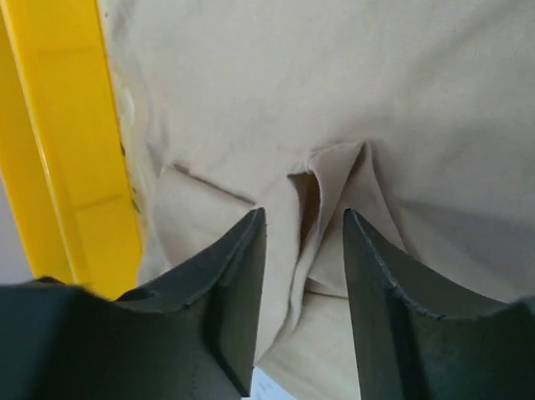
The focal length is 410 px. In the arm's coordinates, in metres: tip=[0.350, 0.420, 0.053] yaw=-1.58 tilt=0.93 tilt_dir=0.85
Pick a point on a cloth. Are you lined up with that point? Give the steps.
Cloth: at (417, 71)
Spot straight below the gripper: (319, 212)
Gap right in the image ≈ 0.023 m
Gap up in the image ≈ 0.052 m
Image right, in the arm's axes = (cos(yaw), sin(yaw)) = (cos(-1.58), sin(-1.58)) = (-0.009, -1.000)
Image up, in the arm's axes = (-sin(yaw), cos(yaw)) = (1.000, -0.009)
Move = gap right × image right + gap up × image up = 0.023 × (-0.009, -1.000) + 0.052 × (1.000, -0.009) = (0.052, -0.023) m
Target = tip + move = (0.350, 0.420) + (0.052, -0.023) = (0.402, 0.397) m
Distance to move = √(0.052² + (-0.023)²) = 0.057 m
Lined up (within 0.02 m)? 0.057 ≥ 0.02, so no
